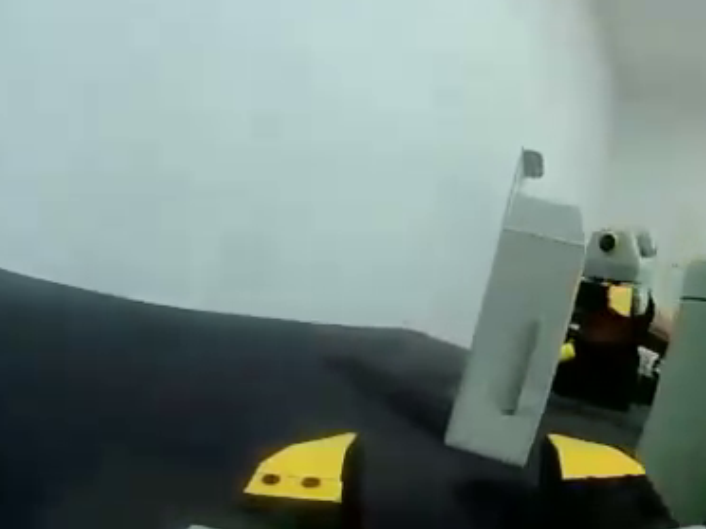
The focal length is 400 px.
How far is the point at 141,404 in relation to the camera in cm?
21.3

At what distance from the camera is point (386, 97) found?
68.2 centimetres

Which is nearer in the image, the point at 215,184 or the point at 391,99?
the point at 215,184

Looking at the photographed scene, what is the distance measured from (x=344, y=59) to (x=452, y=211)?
455mm

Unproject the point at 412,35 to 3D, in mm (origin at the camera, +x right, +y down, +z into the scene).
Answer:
(97, -448, 686)

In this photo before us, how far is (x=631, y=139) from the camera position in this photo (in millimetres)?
1936

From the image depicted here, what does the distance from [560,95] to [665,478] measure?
1.488 metres

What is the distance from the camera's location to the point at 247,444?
0.704ft

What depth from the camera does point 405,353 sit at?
619mm

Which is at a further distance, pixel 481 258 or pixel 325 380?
pixel 481 258

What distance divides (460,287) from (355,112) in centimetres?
55.2

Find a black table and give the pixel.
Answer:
(54, 376)

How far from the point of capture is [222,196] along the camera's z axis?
0.516m

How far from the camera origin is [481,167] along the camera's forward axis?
958mm

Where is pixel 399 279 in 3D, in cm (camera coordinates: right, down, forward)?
(9.6, 3.1, 82.6)

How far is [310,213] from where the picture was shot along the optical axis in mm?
632

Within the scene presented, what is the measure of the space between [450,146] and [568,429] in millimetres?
661

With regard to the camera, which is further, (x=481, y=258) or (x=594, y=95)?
(x=594, y=95)
